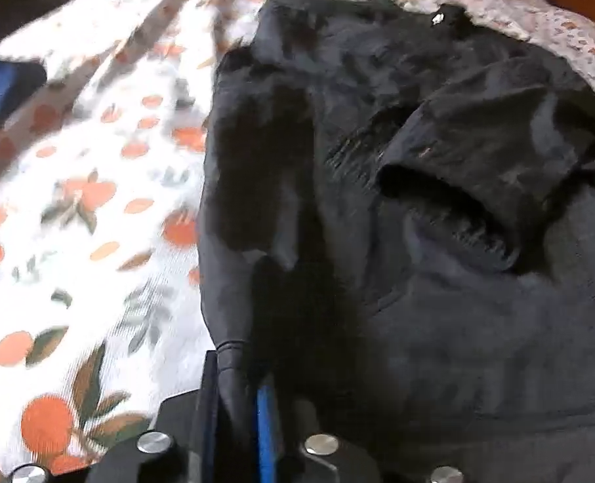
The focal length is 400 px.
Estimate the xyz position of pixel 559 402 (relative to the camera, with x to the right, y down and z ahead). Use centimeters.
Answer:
(12.7, 7.2, 15.1)

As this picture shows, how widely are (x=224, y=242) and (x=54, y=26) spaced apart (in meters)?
0.603

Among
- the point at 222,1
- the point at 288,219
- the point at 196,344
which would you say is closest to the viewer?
the point at 196,344

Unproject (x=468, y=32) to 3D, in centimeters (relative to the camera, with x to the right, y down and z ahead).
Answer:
(27.9, -32.6, 53.4)

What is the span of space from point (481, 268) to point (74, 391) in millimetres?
211

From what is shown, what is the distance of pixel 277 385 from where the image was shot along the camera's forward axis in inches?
3.98

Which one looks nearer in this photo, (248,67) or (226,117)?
(226,117)

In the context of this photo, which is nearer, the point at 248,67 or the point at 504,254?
the point at 504,254

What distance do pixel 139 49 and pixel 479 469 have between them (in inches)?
18.78

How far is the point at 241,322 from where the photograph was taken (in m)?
0.132

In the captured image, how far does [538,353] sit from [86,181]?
0.286 m

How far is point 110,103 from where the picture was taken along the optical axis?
323 millimetres

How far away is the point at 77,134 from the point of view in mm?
282

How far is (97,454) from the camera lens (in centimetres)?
12.4

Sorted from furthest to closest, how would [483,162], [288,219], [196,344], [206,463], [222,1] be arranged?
[222,1] → [483,162] → [288,219] → [196,344] → [206,463]

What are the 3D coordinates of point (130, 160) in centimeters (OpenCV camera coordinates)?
(-11.4, -5.7, 25.8)

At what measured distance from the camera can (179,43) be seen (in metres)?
0.413

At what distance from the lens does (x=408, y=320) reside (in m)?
0.176

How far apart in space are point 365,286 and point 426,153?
10.1cm

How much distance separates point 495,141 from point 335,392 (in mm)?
250

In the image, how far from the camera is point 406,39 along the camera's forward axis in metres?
0.439

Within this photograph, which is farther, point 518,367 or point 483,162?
point 483,162

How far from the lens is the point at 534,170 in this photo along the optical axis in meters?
0.281
